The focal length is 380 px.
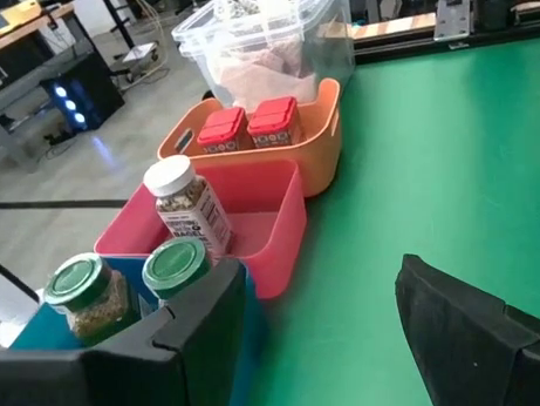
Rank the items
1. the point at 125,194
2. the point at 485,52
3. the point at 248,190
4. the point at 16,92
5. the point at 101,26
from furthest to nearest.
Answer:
the point at 101,26 > the point at 16,92 > the point at 125,194 > the point at 485,52 > the point at 248,190

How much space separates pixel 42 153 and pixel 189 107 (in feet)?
4.597

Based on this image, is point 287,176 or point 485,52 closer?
point 287,176

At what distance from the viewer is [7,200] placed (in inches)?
113.21

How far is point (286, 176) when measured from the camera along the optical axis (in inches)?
15.20

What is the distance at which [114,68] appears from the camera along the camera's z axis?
13.955 ft

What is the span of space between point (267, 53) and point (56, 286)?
0.336 meters

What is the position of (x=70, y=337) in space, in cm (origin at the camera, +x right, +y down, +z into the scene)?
(-17.6, 11.9, 33.8)

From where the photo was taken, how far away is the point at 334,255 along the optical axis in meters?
0.349

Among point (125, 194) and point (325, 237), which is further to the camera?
point (125, 194)

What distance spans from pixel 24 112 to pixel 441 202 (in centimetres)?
390.7

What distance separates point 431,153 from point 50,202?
2752 millimetres

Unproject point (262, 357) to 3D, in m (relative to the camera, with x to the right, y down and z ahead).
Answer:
(-0.005, 0.120, 0.293)

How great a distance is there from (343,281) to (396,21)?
2.055 ft

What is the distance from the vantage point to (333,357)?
0.274m

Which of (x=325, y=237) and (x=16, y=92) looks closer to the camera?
(x=325, y=237)

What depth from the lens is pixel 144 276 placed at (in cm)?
24.6

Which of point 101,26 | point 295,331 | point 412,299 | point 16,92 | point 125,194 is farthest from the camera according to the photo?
point 101,26

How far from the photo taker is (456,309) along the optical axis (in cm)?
7.2

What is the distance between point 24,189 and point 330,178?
10.406 ft

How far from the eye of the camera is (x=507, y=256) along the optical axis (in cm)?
29.1

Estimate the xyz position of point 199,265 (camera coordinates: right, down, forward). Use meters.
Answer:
(-0.043, 0.039, 0.237)

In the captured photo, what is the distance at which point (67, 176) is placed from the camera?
9.349 feet
